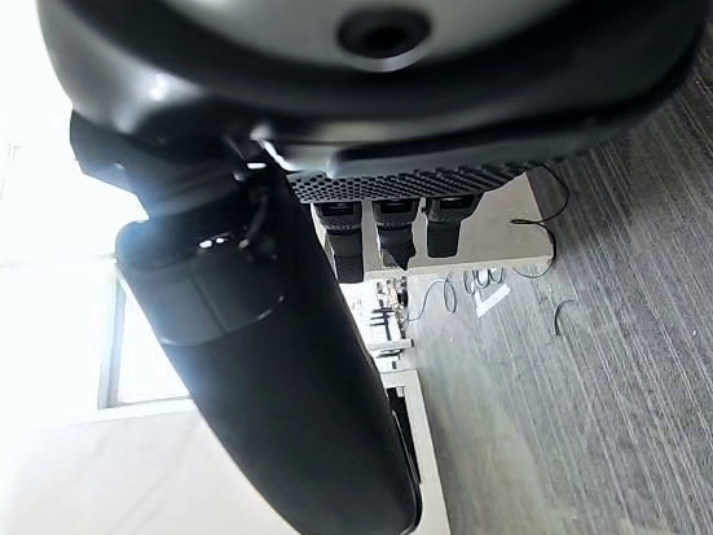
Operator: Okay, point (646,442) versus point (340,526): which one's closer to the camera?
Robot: point (340,526)
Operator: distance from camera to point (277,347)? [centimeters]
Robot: 6.8
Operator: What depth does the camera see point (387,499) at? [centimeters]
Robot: 8.2
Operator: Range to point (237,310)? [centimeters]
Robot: 6.5
